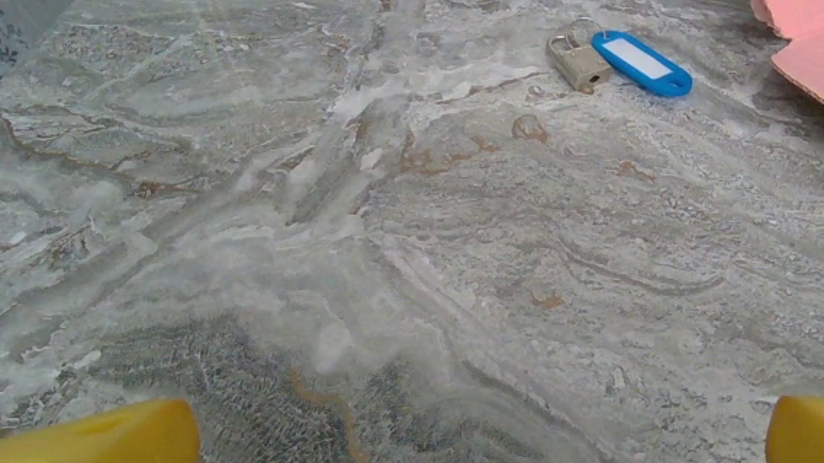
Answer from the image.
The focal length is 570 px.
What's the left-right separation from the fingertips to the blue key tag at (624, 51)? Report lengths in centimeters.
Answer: About 6.2 centimeters right, I think.
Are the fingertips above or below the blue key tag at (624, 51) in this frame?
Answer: In the frame, the fingertips are below the blue key tag at (624, 51).
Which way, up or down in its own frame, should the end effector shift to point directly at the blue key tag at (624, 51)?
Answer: Move the gripper up.
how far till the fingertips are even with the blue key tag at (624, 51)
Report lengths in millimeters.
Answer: Roughly 180 millimeters.
